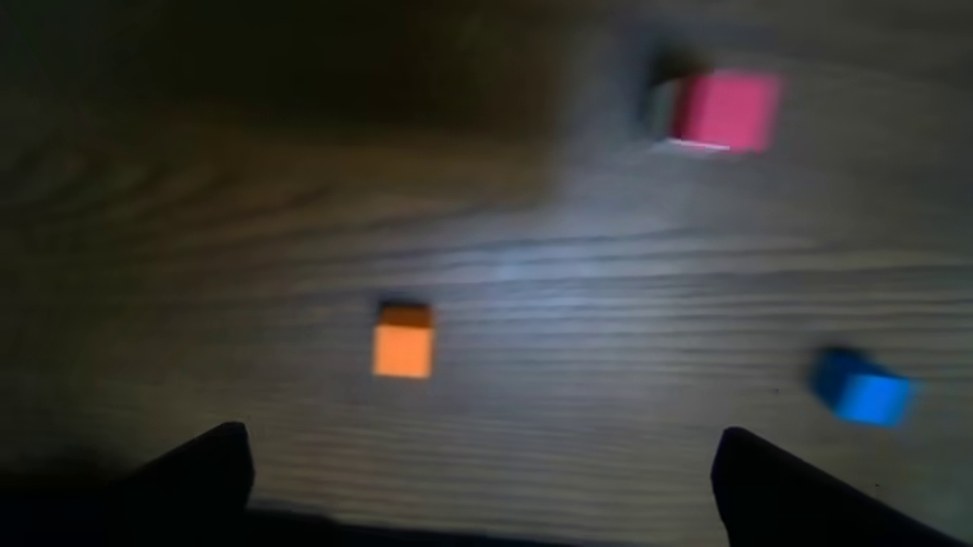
In the end effector's frame, the pink cube at <727, 101>'s up/down displacement from the approach line is 5.3 centimetres up.
The sideways correction needed to align the end effector with the orange cube at <403, 331> is 4.0 centimetres to the left.
To be level with the orange cube at <403, 331>, the gripper must still advance 13.1 centimetres.
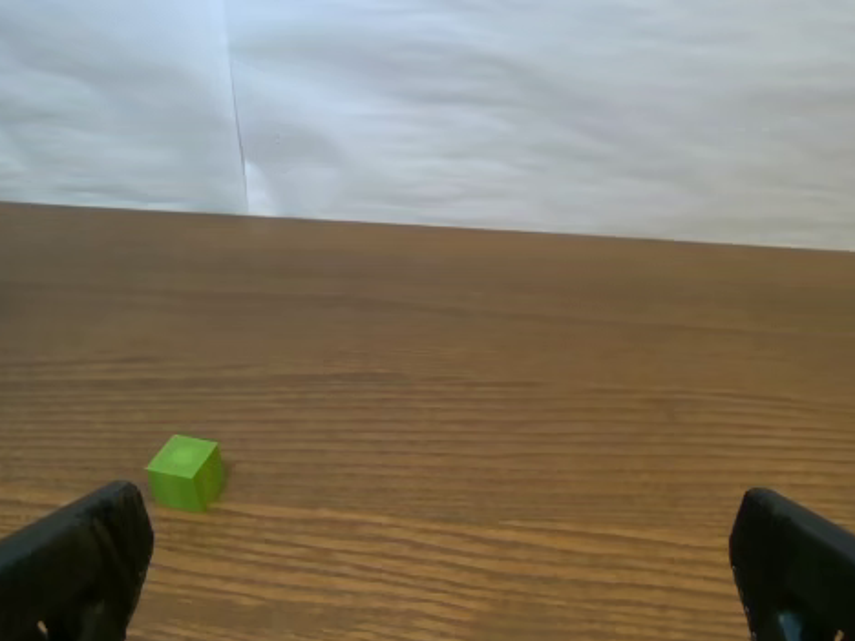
The sideways correction needed to align the end effector with the green cube at <187, 475> is 13.5 centimetres to the left.
To be level with the green cube at <187, 475>, the gripper must still advance 13.1 centimetres.
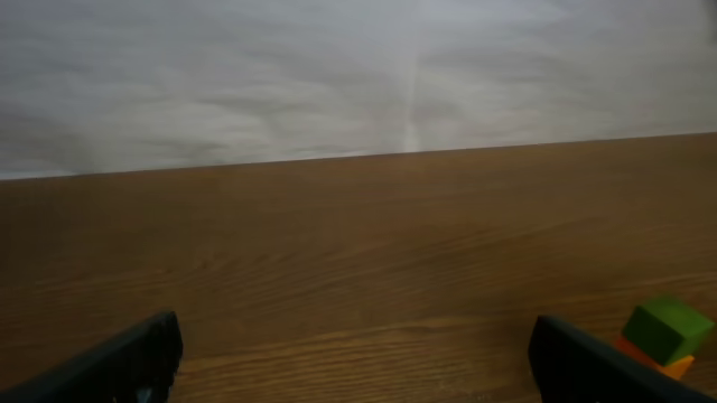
The sideways correction needed to align the end effector with the orange cube at <680, 365> is 19.8 centimetres to the right.
To be level with the green cube at <668, 329>, the gripper must still advance 8.8 centimetres.
